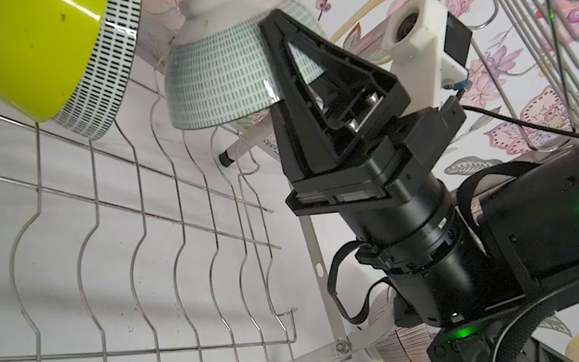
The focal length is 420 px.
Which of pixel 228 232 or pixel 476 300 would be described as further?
pixel 228 232

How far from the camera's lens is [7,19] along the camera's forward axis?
0.577 ft

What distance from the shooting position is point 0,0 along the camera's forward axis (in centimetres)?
17.3

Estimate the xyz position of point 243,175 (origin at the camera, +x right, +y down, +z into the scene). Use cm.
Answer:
(-5.7, -0.4, 49.4)

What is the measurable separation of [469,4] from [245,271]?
40.0 centimetres

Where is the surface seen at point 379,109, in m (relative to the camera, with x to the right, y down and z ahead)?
(0.048, -0.034, 0.240)

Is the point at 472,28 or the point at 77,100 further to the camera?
the point at 472,28

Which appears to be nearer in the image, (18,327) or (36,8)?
(36,8)

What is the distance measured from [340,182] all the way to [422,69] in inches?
3.82

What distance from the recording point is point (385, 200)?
21.7cm

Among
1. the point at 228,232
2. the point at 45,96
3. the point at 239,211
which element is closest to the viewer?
the point at 45,96

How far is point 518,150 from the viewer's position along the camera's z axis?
0.749 metres

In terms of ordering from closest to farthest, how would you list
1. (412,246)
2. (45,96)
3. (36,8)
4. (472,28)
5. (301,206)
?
(36,8), (45,96), (412,246), (301,206), (472,28)

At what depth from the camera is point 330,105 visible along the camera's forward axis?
25.7 cm

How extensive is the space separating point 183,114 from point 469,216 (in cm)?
18.1

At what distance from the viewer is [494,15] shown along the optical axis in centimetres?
56.5

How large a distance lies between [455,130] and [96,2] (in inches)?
7.19

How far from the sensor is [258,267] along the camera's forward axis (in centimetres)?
43.4

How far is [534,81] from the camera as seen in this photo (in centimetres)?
65.0

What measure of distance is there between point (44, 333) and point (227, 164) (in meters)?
0.277

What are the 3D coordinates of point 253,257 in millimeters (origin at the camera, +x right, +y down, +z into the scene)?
(-39, 78, 435)

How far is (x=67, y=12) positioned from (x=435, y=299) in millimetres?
243

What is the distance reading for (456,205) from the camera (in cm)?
27.0
